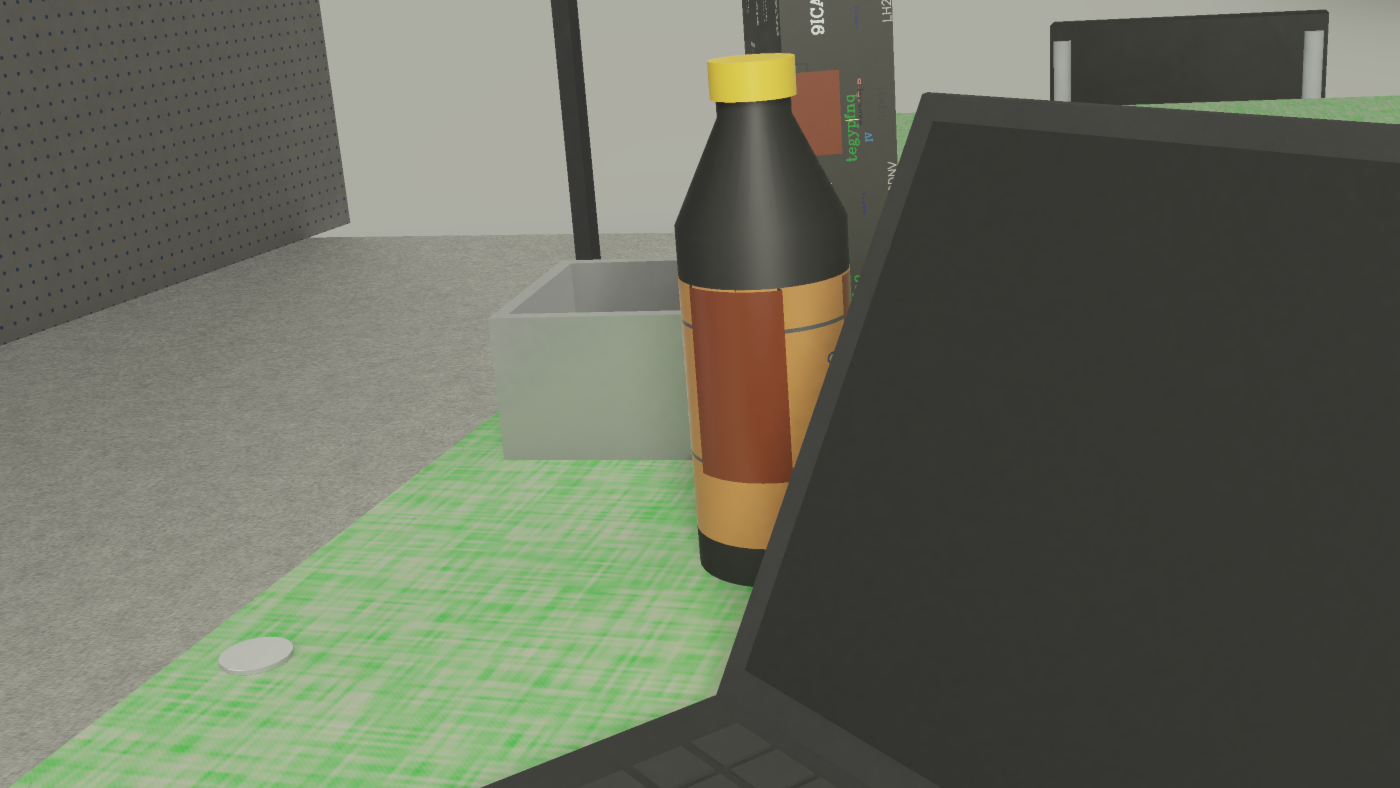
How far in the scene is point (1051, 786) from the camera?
0.354 metres

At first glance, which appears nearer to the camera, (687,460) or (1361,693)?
(1361,693)

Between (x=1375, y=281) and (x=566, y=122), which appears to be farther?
(x=566, y=122)

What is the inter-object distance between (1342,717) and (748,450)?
25.8cm

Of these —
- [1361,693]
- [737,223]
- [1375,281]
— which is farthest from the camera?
[737,223]

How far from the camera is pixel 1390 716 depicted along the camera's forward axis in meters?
0.297

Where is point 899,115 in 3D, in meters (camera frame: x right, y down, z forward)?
(0.231, -0.322, 1.772)

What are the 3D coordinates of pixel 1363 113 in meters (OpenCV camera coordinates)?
(0.662, -0.280, 1.529)

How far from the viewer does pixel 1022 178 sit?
0.409 metres

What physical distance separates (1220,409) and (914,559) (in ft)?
0.309

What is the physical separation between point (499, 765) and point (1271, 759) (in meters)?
0.221

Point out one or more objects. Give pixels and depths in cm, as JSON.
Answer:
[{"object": "bottle", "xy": [755, 305], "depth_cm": 51.7}]

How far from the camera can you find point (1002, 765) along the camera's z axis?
366mm

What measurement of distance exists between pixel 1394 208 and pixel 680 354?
381mm

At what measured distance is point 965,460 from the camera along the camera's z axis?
400mm

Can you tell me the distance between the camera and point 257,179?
5.595 meters

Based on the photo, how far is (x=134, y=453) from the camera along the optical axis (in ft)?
11.292

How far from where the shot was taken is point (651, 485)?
0.657 meters
